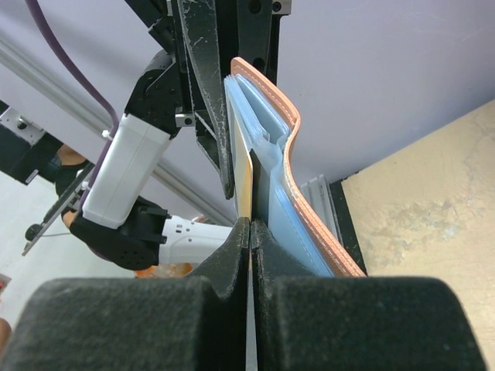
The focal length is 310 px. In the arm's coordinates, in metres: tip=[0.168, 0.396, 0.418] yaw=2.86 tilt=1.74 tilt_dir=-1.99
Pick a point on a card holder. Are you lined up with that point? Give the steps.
Card holder: pixel (288, 182)
Spot straight below the gripper: below the picture
Error right in the picture ≈ 0.034 m
Error up in the picture ≈ -0.016 m (as if seen from straight overhead; perspective puts the point's pixel above the landing spot)
Picture right, in the arm's axes = (cos(yaw), sin(yaw)) = (cos(2.86), sin(2.86)) = (-0.961, 0.278)
Picture up, in the arm's axes = (-sin(yaw), cos(yaw)) = (-0.278, -0.961)
Move = error right × picture right + error up × picture up = 0.034 × (-0.961, 0.278) + (-0.016) × (-0.278, -0.961) = (-0.028, 0.025) m
Goal = tip + move = (0.168, 0.396) + (-0.028, 0.025) = (0.140, 0.421) m
Distance to move = √((-0.028)² + 0.025²) = 0.038 m
Lined up (within 0.02 m)? 0.038 ≥ 0.02, so no
